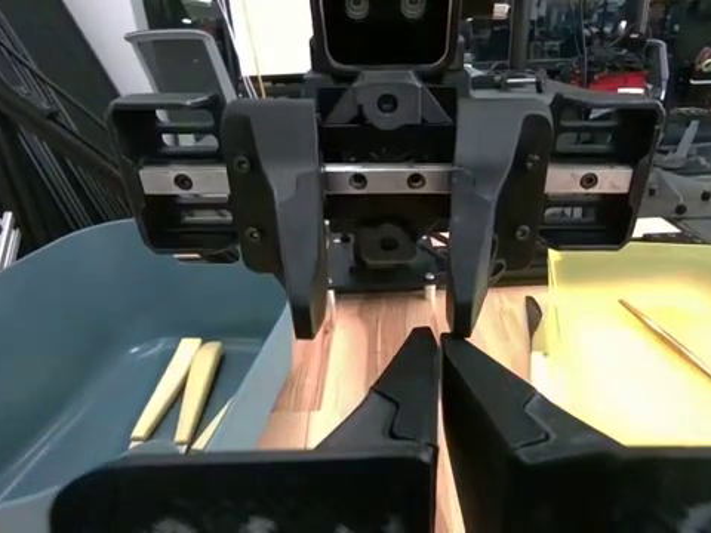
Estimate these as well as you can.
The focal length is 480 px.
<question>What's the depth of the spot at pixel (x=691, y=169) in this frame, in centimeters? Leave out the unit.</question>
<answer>306.1</answer>
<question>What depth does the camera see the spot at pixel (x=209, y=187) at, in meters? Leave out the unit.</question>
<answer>0.174</answer>
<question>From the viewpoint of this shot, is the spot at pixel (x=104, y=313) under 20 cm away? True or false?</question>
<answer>false</answer>
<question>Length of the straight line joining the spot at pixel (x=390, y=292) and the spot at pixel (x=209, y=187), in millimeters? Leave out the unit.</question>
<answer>355</answer>
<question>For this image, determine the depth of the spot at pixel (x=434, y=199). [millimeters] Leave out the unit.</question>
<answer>165</answer>
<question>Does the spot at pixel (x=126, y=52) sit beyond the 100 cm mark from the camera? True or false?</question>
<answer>true</answer>
